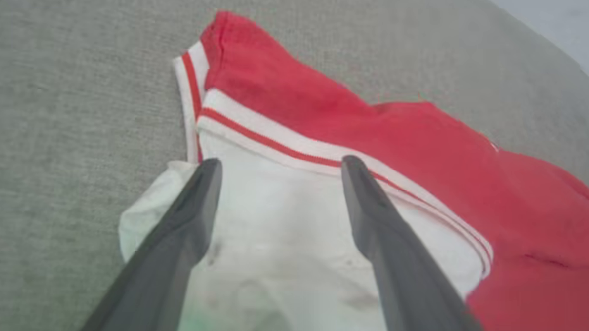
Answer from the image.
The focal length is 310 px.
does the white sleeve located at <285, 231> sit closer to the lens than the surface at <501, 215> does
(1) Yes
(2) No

(1)

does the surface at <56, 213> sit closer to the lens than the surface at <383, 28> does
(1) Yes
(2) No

(1)

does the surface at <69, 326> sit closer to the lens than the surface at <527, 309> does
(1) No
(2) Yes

(2)

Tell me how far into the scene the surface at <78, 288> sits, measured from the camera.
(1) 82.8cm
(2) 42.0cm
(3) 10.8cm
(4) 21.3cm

(3)

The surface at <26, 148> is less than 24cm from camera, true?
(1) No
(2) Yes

(2)

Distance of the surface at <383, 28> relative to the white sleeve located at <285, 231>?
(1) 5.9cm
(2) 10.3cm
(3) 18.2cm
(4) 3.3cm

(3)

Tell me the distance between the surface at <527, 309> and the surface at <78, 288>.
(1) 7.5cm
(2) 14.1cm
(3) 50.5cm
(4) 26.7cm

(4)

